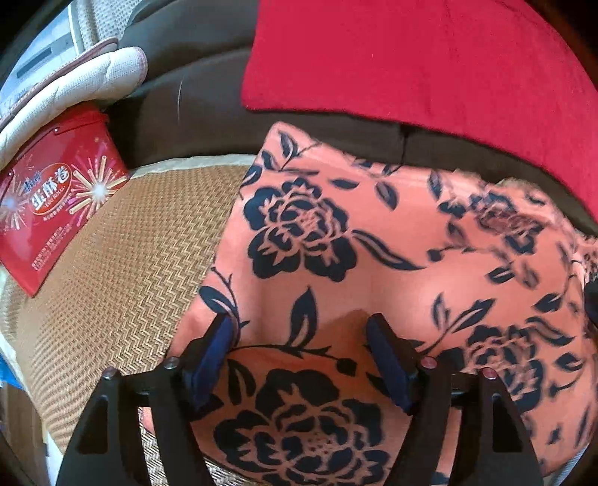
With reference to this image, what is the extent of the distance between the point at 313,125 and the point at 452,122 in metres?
0.18

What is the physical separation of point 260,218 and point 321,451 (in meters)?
0.13

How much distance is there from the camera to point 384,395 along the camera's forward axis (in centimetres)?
8.6

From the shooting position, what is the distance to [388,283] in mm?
122

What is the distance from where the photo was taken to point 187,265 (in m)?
0.16

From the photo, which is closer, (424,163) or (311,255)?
(311,255)

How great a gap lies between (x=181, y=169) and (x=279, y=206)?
0.749ft

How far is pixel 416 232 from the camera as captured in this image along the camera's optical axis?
14.2cm

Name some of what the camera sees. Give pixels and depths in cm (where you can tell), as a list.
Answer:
- floral garment (374, 232): 14.1 cm
- woven mat (131, 262): 17.5 cm
- red cloth (430, 56)

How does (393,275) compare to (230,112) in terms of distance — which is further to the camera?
(230,112)

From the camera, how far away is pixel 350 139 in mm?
260

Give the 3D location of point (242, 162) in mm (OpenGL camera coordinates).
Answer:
(-68, 118, -265)

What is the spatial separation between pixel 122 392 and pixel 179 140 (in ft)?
1.20

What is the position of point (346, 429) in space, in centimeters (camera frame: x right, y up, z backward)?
(2.1, -7.2, -7.4)

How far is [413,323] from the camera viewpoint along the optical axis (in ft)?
0.36

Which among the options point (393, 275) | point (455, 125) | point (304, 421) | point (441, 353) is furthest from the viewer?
point (455, 125)

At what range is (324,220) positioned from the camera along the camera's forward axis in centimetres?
14.1

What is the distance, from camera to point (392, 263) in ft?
0.42
